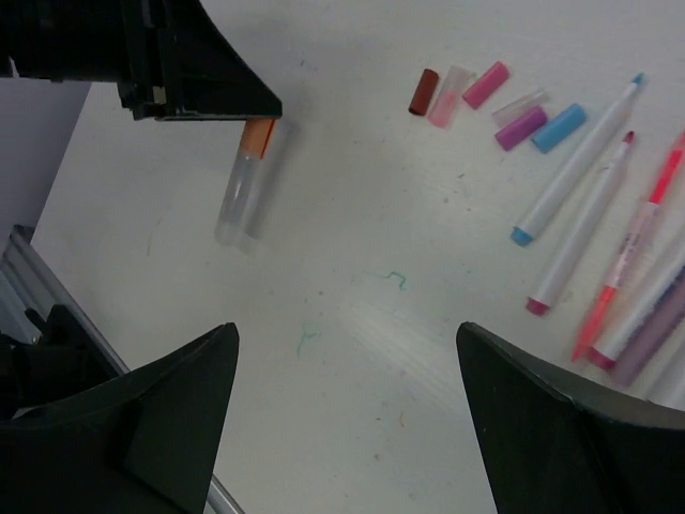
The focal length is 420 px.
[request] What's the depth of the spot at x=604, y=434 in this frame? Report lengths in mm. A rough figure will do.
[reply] 65
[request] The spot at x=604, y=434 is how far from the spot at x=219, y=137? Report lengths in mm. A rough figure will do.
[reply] 413
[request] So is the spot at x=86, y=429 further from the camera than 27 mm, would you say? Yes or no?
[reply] Yes
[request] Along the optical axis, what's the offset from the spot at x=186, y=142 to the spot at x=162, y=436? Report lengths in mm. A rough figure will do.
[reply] -348
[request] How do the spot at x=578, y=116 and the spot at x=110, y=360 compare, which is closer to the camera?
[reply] spot at x=578, y=116
